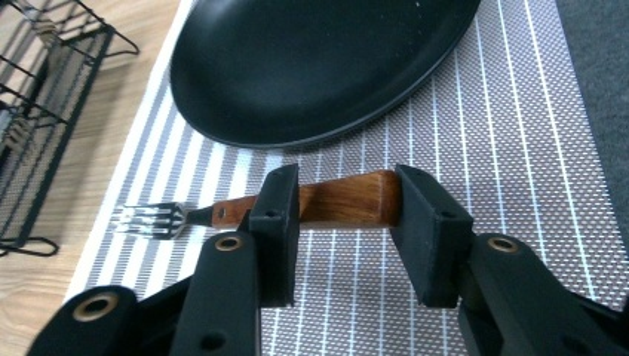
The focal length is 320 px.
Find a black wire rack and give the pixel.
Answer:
(37,111)

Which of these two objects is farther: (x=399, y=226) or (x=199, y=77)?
(x=199, y=77)

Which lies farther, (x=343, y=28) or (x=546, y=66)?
(x=343, y=28)

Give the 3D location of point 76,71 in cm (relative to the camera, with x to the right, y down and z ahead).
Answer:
(-25.8, -11.7, 34.8)

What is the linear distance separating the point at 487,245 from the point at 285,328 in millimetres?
114

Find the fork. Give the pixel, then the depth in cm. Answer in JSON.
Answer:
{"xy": [346, 202], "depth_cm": 10.0}

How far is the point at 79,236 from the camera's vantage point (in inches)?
9.41

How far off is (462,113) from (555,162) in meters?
0.05

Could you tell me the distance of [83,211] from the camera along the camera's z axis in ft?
0.82

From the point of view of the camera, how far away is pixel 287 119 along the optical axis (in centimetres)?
19.3

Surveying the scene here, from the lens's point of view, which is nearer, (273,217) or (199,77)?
(273,217)

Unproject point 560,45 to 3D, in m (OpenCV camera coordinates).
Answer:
(0.126, -0.068, 0.163)

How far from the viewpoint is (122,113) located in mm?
287

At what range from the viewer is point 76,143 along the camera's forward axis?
295 millimetres

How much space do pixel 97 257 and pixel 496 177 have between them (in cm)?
25.3

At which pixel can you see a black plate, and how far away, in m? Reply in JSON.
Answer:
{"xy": [319, 67], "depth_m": 0.207}

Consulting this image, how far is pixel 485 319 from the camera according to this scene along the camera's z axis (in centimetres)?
6.7

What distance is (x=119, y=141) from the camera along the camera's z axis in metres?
0.27

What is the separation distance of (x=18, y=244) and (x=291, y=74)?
0.22 metres

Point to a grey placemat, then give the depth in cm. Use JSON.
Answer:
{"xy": [512, 149], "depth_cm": 15.0}

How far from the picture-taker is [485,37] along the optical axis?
180 mm
